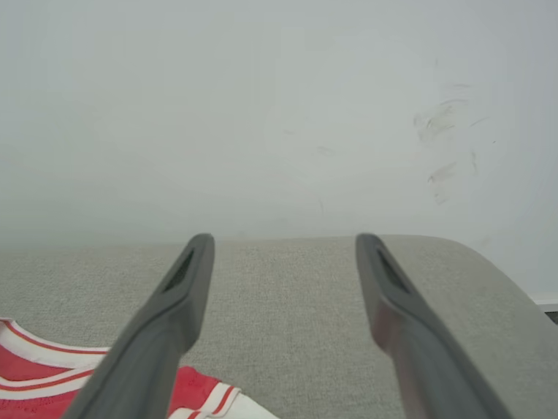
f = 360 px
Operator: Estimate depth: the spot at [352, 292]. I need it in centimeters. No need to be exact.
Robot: The camera is separated from the spot at [352, 292] by 36 cm.
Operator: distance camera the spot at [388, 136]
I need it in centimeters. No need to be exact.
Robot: The distance from the camera to the spot at [388, 136] is 59 cm.
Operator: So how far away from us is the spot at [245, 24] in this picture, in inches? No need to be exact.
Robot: From where the picture was taken, the spot at [245, 24] is about 20 in away.
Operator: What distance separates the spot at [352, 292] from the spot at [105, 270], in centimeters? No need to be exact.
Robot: From the spot at [352, 292] to the spot at [105, 270] it is 28 cm.
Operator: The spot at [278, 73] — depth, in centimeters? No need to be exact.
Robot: Measured from the camera, the spot at [278, 73] is 54 cm away.
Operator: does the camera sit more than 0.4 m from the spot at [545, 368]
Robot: No
